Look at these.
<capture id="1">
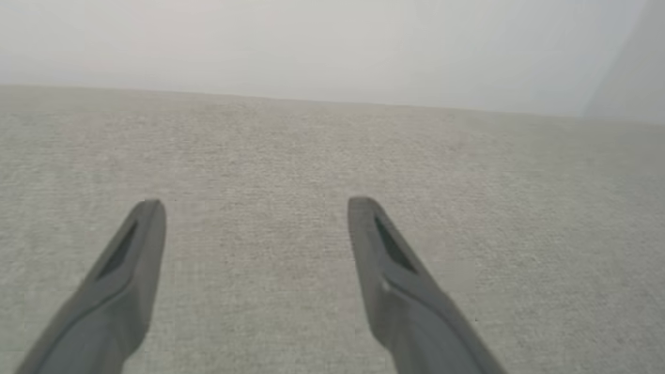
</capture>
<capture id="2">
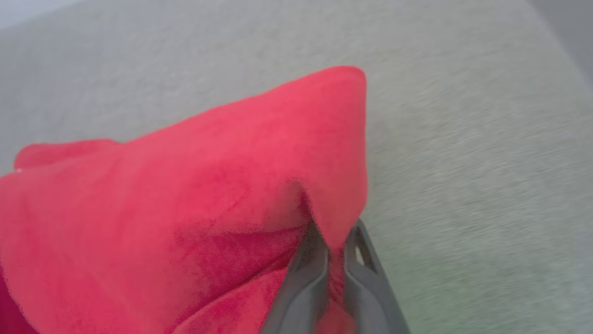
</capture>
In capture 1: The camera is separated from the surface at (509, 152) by 38 centimeters.
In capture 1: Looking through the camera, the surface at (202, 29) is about 50 centimeters away.
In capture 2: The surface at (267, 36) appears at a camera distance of 24 centimeters.
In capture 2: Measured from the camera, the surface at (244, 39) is 24 centimeters away.
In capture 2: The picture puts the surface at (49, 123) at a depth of 24 centimeters.
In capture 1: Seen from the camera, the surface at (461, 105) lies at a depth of 69 centimeters.
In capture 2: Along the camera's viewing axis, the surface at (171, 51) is 25 centimeters out.
